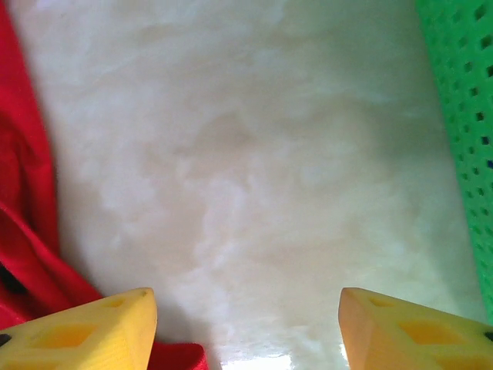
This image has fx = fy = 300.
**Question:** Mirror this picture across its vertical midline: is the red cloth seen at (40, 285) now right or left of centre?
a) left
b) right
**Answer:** b

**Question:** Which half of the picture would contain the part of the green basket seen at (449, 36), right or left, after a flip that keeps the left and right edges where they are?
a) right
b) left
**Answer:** a

